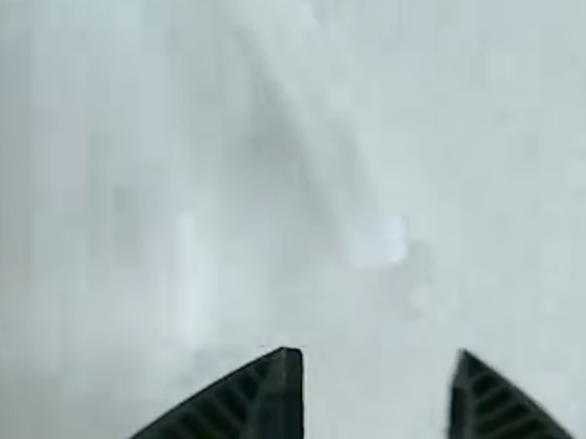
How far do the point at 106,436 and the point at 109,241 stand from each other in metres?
0.048

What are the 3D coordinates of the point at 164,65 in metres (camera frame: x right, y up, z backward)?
(-0.030, 0.036, -0.182)

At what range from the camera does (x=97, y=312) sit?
0.600ft

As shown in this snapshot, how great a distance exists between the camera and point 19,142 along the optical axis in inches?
7.18

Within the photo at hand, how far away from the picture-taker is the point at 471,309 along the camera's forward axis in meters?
0.183

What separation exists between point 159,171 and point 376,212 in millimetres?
53

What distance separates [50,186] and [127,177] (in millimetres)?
18

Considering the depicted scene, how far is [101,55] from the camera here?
182 mm

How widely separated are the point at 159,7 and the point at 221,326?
0.076m

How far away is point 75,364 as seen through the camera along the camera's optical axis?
7.22 inches

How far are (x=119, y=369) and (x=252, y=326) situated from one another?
1.33 inches

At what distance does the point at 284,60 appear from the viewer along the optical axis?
182 millimetres

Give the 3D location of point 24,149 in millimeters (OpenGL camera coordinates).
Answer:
(-63, 16, -182)

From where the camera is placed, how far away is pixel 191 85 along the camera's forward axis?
18.2 cm

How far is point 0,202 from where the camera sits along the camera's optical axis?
0.183 metres

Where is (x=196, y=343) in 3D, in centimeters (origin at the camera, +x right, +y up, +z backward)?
(-2.3, -3.0, -18.3)

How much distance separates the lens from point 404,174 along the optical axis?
18.2cm
